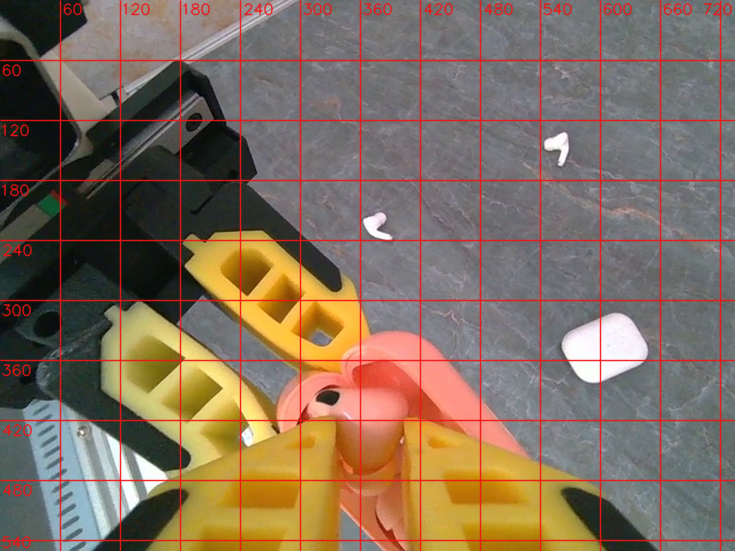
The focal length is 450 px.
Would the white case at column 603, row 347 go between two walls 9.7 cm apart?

Yes.

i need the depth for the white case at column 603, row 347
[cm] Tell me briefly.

Depth: 35.0 cm.

